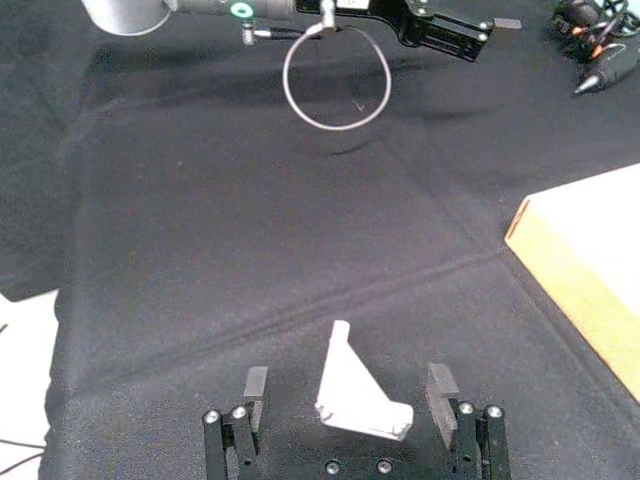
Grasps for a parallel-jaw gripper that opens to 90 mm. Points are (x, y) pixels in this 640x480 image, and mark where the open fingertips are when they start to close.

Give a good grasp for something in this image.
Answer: [[303, 365], [430, 414]]

